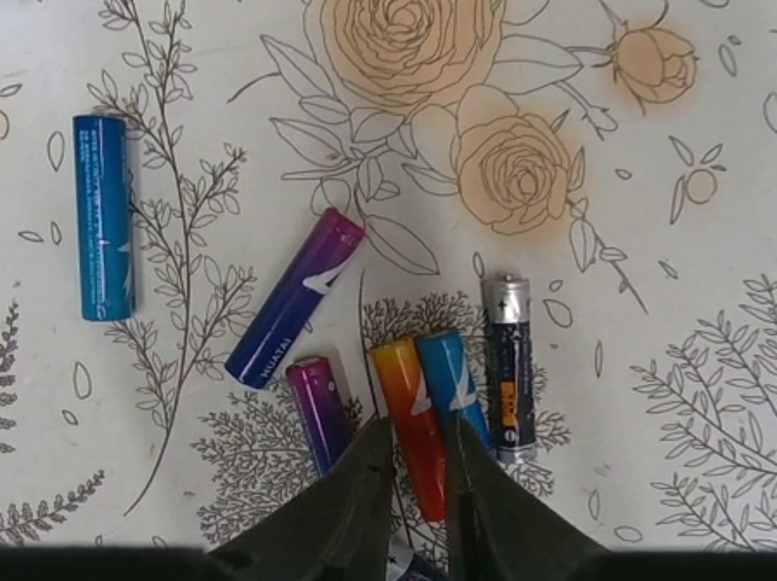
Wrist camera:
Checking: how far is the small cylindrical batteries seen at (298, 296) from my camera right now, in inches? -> 5.8 in
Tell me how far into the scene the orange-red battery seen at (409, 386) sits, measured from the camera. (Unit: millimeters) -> 152 mm
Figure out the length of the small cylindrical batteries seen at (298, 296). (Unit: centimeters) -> 4.3 cm
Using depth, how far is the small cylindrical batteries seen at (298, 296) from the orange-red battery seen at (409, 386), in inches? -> 1.2 in
